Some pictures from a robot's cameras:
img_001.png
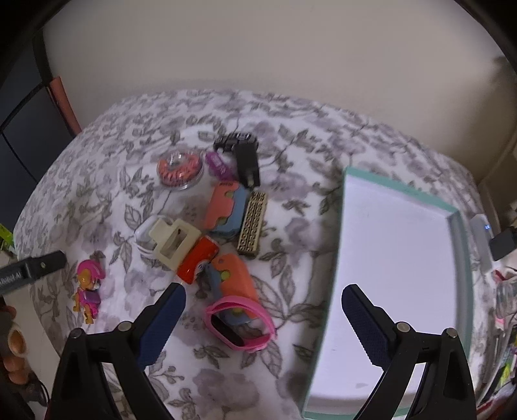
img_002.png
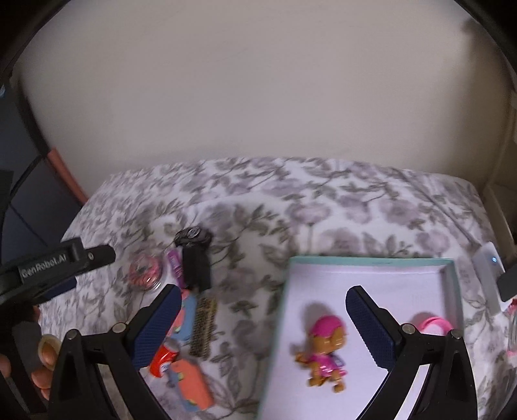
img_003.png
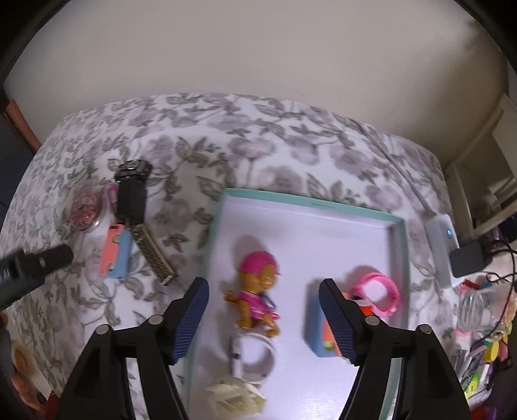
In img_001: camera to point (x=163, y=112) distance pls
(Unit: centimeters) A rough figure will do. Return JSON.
{"result_cm": 41}
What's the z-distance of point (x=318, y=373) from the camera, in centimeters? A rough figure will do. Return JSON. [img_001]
{"result_cm": 15}
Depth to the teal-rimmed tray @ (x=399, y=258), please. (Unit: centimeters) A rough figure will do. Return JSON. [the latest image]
{"result_cm": 21}
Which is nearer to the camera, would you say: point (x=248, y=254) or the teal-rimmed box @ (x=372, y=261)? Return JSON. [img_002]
{"result": "teal-rimmed box @ (x=372, y=261)"}
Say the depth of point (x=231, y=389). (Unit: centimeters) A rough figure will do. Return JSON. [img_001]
{"result_cm": 15}
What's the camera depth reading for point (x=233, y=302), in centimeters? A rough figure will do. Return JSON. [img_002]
{"result_cm": 25}
